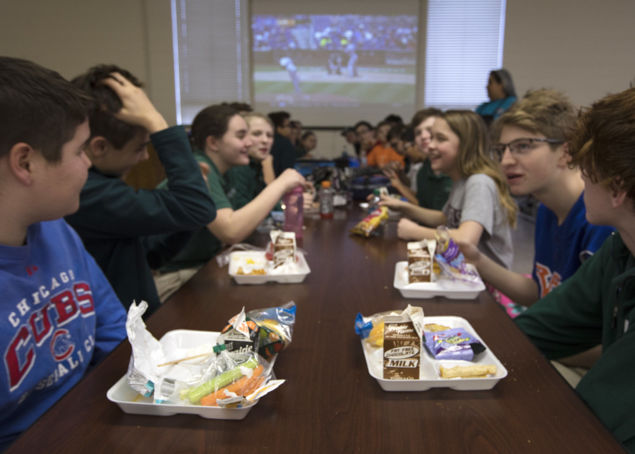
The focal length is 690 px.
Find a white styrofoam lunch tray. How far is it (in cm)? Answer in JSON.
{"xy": [169, 409], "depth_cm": 90.0}
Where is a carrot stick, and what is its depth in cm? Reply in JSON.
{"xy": [232, 388], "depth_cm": 90.4}
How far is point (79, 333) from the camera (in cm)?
121.0
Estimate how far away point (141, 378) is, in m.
0.91
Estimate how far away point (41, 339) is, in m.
1.11
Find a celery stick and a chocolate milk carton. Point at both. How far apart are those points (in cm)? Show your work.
Celery stick: pixel (220, 381), depth ≈ 91.4 cm
Chocolate milk carton: pixel (402, 344), depth ≈ 94.7 cm
Difference in the image plane ≈ 25.0 cm
Depth difference = 94.7 - 91.4 = 3.3 cm
Distance = √(difference in the image plane² + depth difference²) = √(25.0² + 3.3²) = 25.2 cm
